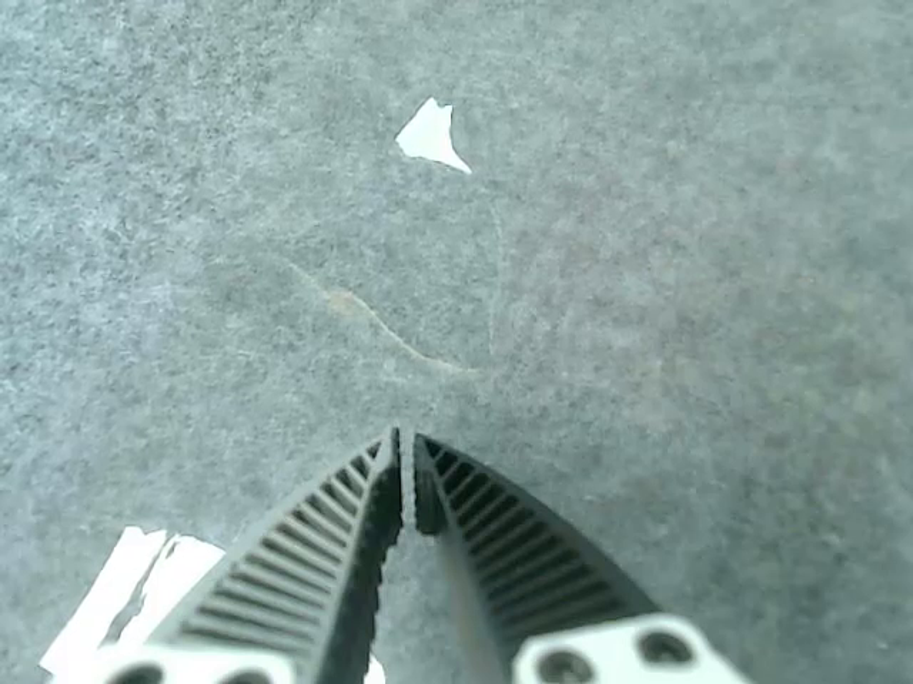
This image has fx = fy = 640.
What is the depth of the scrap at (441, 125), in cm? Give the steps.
Physical span ≈ 1.6 cm
Edges: (432, 161), (448, 104)
Span in the image = sqrt((448 - 432)^2 + (161 - 104)^2) = 59 px
Depth = focal length * physical span / span in the image = 640 * 1.6 / 59 = 17.4 cm
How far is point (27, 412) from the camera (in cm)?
15.0
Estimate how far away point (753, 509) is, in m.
0.140
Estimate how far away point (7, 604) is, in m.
0.141
